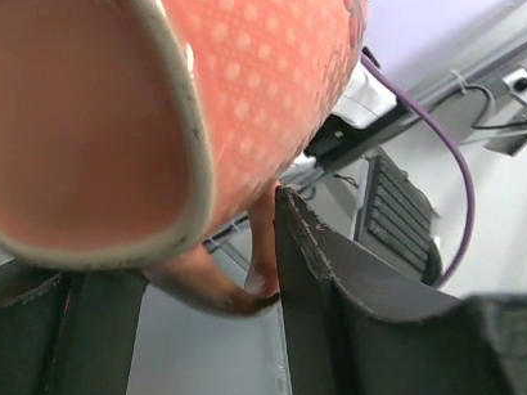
Which way, and how far, should the hand shift sideways to be centered on the pink cup?
Answer: left 8 mm
what is distance of the pink cup to the camera
A. 119 mm
B. 215 mm
C. 390 mm
D. 65 mm
Answer: D
